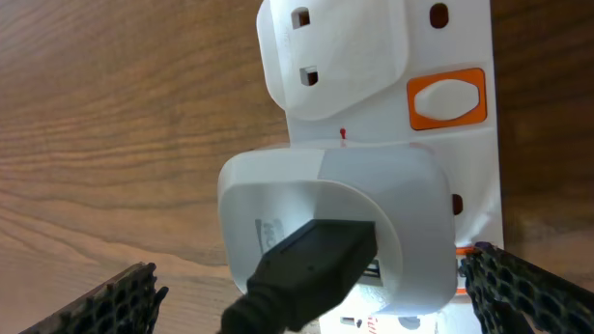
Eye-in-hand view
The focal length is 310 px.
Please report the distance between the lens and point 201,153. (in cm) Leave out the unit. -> 17.1
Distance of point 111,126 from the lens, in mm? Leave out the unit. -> 201
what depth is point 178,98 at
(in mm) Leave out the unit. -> 170
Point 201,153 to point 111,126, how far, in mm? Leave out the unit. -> 75
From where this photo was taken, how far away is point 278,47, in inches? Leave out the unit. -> 4.2
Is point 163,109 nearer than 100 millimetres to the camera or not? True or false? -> False
